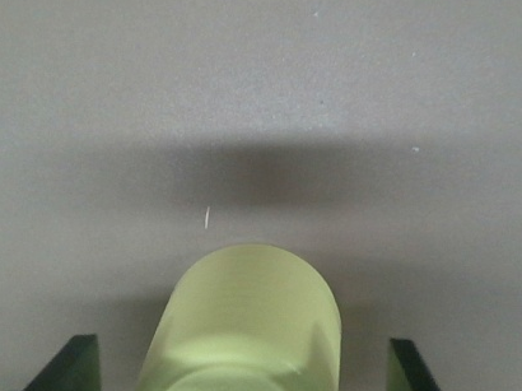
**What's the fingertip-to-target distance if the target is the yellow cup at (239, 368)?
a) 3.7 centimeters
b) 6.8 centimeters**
a) 3.7 centimeters

